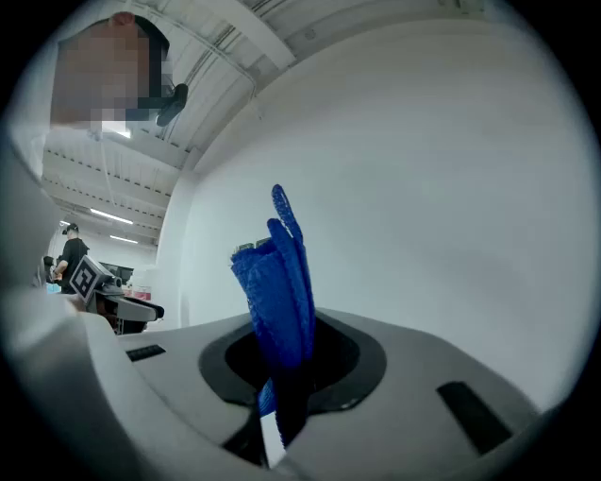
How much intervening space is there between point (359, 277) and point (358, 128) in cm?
45.3

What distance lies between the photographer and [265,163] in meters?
0.654

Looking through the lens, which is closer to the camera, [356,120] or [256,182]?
[356,120]

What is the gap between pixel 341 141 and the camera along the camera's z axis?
0.409 m

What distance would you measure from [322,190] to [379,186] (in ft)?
0.555

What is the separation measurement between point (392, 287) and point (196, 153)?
8.641 ft

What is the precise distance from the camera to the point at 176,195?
145.8 cm

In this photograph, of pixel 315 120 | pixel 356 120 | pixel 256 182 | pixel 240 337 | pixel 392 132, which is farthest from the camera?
pixel 256 182

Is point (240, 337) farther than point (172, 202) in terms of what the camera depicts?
No

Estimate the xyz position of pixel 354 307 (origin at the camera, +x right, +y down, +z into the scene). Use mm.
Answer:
(116, 146, 283)

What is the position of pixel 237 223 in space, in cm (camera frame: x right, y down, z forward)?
(-32.0, -8.5, 68.5)

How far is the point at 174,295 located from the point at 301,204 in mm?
1754

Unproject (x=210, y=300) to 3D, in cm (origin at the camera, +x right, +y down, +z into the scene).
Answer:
(-52.6, 35.2, 72.6)

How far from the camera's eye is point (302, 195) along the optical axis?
1.525 feet

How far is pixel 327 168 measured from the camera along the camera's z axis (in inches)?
16.52

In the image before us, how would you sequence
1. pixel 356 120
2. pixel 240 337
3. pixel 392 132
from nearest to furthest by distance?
pixel 240 337
pixel 392 132
pixel 356 120

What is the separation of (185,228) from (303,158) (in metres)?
1.726

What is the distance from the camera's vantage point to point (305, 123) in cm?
54.8

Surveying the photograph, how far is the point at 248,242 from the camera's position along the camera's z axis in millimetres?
590

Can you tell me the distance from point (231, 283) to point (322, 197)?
1.791 feet

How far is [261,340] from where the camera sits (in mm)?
67

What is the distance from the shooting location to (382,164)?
30.5cm
